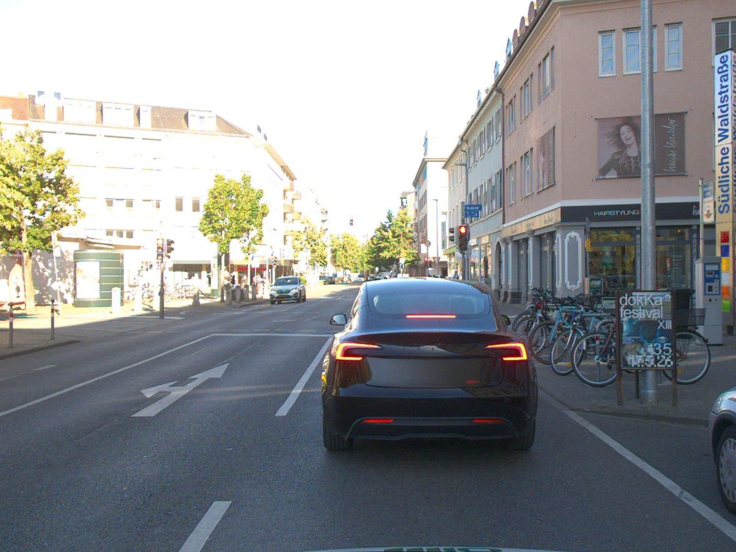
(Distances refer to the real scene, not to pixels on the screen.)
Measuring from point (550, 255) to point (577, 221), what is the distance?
3.38 m

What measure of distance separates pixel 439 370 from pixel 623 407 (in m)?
3.50

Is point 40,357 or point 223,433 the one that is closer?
point 223,433

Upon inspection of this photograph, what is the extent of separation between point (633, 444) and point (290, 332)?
13795mm

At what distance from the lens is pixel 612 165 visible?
26.4 meters

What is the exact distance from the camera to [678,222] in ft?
84.2

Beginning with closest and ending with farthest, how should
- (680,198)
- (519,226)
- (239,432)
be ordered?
(239,432)
(680,198)
(519,226)

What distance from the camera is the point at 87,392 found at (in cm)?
1026

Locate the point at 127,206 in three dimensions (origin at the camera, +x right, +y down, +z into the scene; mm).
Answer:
(-25690, -7066, 80692)

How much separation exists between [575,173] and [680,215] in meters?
3.92

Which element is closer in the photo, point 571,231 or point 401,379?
point 401,379

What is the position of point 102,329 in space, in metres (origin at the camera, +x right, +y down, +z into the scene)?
(-8.39, 1.59, 23.96)

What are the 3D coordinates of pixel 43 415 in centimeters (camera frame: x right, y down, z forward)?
(-362, 148, 848)

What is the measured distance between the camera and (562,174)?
27.2 meters

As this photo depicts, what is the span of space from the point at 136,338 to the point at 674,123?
1905cm

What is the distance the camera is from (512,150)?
3686 centimetres

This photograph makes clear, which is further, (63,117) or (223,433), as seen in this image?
(63,117)

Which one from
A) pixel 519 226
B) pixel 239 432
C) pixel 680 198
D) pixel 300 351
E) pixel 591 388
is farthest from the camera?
pixel 519 226

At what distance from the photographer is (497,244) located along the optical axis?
4224cm

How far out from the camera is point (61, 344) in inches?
721

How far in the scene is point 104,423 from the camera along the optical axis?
311 inches

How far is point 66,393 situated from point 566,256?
805 inches

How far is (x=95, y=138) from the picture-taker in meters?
79.4
